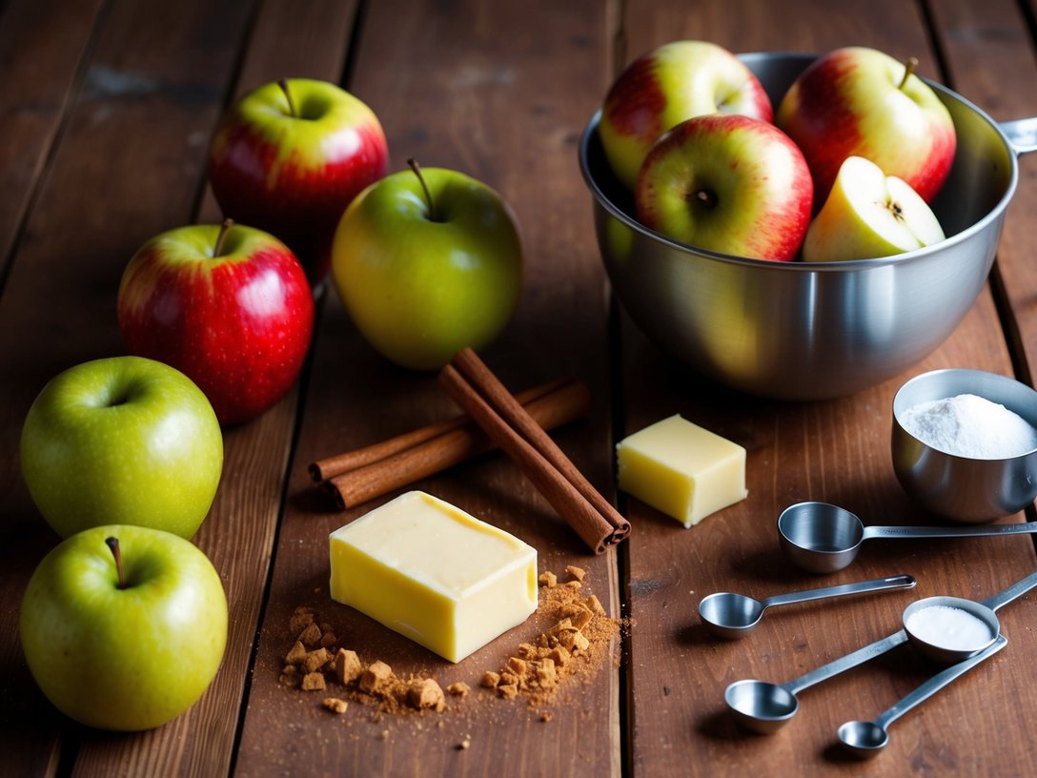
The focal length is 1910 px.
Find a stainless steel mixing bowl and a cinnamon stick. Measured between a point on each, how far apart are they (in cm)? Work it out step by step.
Stainless steel mixing bowl: pixel (846, 296), depth: about 74.9 cm
Cinnamon stick: pixel (450, 444), depth: about 79.2 cm
Offset in the image plane: about 16.9 cm
Depth offset = 79.2 - 74.9 = 4.3 cm
Total distance = sqrt(offset in the image plane^2 + depth offset^2) = sqrt(16.9^2 + 4.3^2) = 17.4 cm
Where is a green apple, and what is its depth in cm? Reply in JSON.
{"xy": [124, 625], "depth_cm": 64.1}
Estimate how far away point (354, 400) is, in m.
0.839
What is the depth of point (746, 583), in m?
0.730
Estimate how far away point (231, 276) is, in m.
0.787
